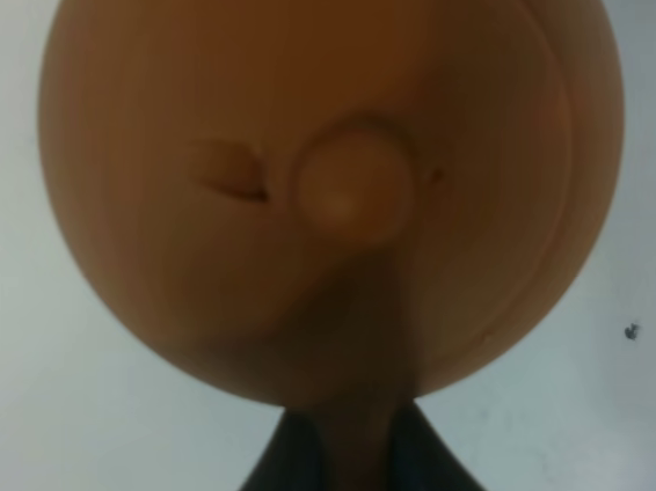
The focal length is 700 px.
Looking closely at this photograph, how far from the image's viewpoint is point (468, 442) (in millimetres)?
236

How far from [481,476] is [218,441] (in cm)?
9.0

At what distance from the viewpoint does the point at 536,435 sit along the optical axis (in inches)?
9.37

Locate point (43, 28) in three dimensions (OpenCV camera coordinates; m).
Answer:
(-0.078, -0.060, 0.195)

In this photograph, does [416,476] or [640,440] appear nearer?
[416,476]

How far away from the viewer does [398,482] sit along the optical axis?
97 mm

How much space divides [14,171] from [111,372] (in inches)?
2.63

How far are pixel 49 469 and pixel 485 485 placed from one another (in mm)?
145

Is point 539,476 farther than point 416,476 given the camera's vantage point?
Yes

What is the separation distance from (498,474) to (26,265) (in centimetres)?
16.8

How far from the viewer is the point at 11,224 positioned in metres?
0.205

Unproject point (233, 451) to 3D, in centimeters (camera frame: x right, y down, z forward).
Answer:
(-3.1, 6.8, 22.8)

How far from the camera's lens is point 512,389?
23.3 cm

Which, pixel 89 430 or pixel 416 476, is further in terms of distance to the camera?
pixel 89 430

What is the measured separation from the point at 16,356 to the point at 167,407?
4.8cm

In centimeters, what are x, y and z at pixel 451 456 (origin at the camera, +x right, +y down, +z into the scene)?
(1.7, 2.9, 9.4)

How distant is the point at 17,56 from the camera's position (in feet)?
0.642

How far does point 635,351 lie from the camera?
23.4 cm

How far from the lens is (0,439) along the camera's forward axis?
0.720ft

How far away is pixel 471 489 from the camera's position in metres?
0.088

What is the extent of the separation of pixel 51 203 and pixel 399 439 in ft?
0.414
